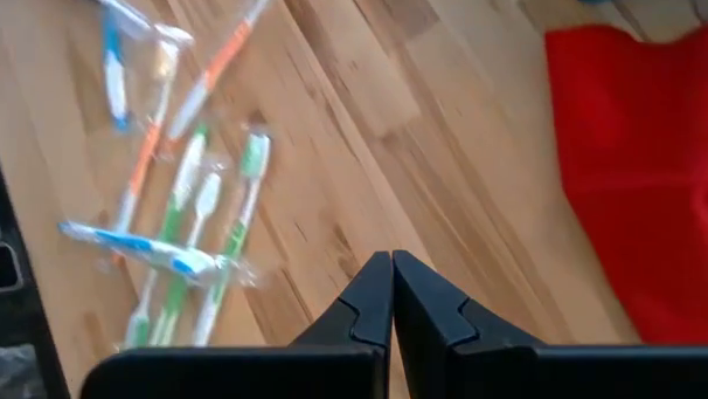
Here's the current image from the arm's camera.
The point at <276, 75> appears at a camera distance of 286 mm.
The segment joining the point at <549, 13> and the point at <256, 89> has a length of 208 mm.
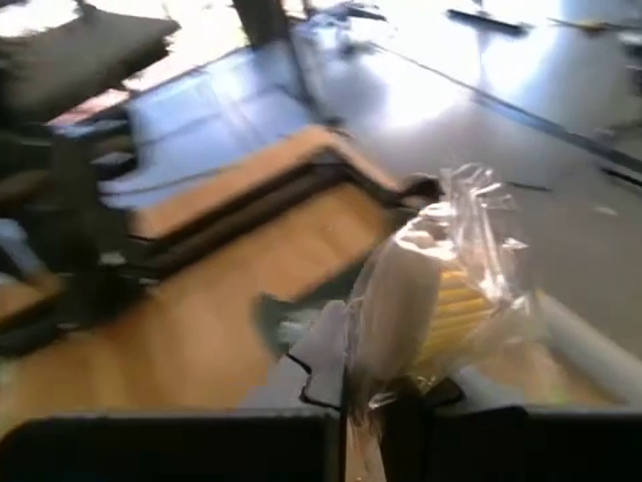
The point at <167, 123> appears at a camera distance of 3095 mm.
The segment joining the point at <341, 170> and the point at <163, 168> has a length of 2233 mm.
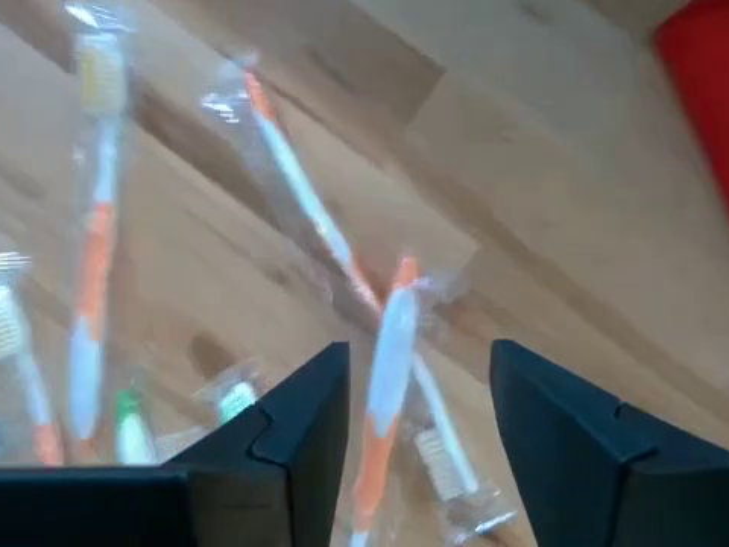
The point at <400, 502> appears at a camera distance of 203 mm.
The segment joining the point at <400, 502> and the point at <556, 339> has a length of 93 mm.
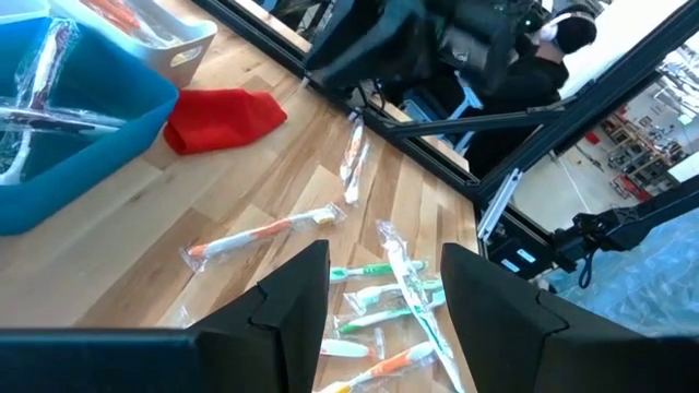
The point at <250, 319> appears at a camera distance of 61 mm.
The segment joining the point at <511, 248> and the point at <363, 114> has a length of 430 mm.
